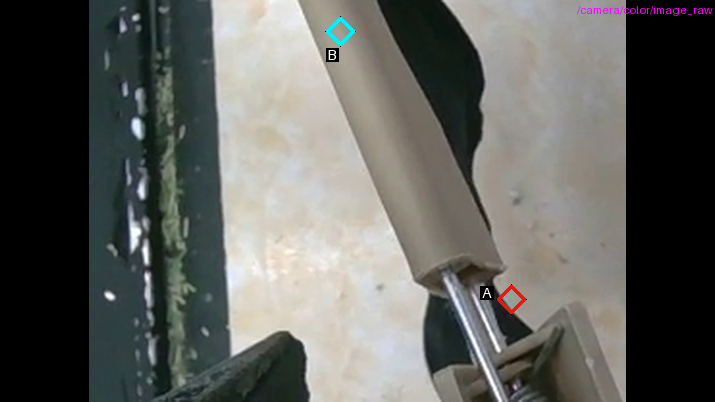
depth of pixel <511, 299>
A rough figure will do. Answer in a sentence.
It's roughly 45 centimetres from the lens.

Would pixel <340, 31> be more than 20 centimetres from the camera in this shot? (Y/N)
N

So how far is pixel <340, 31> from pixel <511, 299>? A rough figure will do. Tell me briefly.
roughly 33 centimetres

